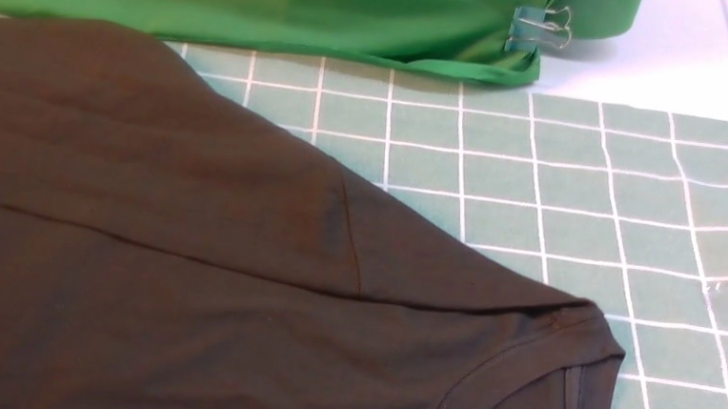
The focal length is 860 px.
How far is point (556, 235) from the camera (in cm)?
53.5
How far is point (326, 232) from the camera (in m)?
0.507
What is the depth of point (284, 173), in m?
0.525
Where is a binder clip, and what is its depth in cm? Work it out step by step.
Position in the image: (539, 28)
Endpoints: (510, 30), (570, 30)
Span in the image = 570 − 510 = 60 px
Real span ≈ 4.1 cm
Distance = focal length × real span ÷ span in the image = 860 × 4.1 ÷ 60 = 58.8 cm
